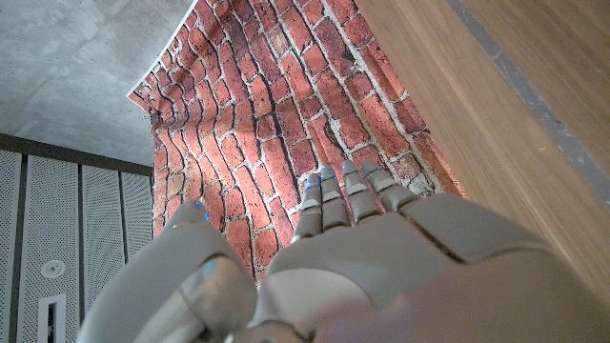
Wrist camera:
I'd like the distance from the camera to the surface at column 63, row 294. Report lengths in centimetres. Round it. Approximately 96 centimetres.
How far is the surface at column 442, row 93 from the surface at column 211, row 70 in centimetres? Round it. Approximately 80 centimetres.
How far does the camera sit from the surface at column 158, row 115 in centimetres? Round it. Approximately 93 centimetres.
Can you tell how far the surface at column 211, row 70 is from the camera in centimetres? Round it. Approximately 84 centimetres.
